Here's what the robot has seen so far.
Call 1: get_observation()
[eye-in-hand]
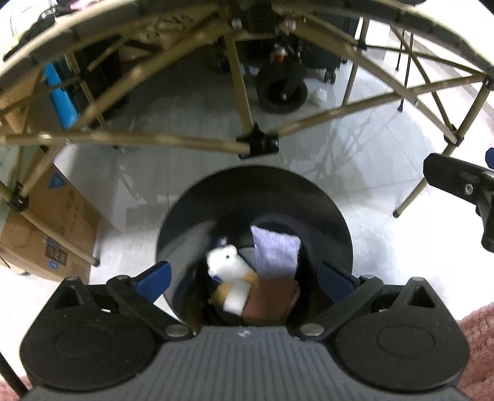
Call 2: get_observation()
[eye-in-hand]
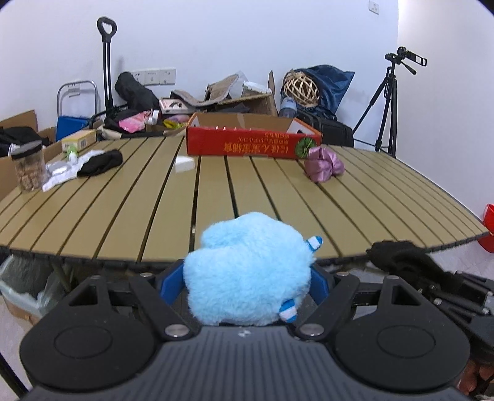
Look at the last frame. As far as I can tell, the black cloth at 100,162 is 43.4 centimeters from the camera.
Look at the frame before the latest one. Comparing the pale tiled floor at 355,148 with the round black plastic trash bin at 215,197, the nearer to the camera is the round black plastic trash bin.
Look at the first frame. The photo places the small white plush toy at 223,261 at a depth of 40.3 centimeters.
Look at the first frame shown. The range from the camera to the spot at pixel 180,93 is 85.7 centimeters.
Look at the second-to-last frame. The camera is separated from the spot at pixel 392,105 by 83.7 centimeters.
